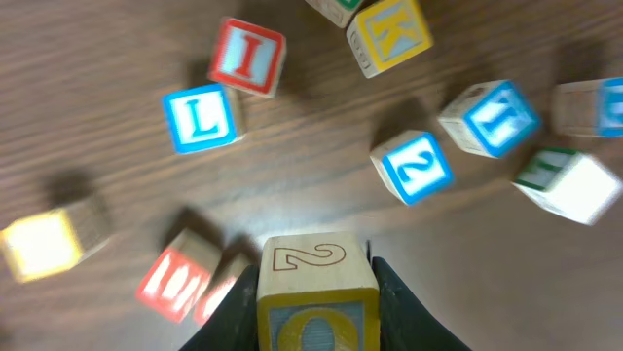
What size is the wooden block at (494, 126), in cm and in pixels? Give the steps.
True size: about 4.1 cm
Endpoints: (467, 90), (512, 149)
Size in pixels = sqrt((512 - 467)^2 + (149 - 90)^2) = 74 px
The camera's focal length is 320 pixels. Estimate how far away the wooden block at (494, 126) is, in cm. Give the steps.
Distance from the camera = focal length * true size / size in pixels = 320 * 4.1 / 74 = 17.7 cm
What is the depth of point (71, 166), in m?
0.190
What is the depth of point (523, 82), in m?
0.190
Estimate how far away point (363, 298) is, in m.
0.082
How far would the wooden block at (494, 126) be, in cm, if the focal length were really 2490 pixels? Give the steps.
Distance from the camera = focal length * true size / size in pixels = 2490 * 4.1 / 74 = 138.0 cm
